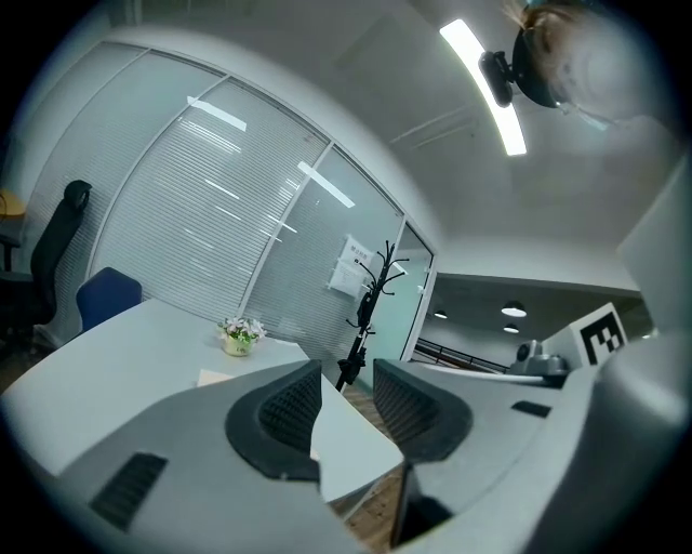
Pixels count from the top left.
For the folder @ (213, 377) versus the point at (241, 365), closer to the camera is the folder @ (213, 377).
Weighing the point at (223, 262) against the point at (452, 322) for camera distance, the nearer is the point at (223, 262).
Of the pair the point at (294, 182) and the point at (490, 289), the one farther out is the point at (490, 289).
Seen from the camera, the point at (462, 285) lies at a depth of 4.78 m.
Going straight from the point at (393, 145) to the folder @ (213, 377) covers 2.38 m.
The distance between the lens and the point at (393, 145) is 1.56 m.
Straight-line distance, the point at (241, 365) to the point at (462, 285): 5.99 m.
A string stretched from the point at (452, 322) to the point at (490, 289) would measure 1.99 m.
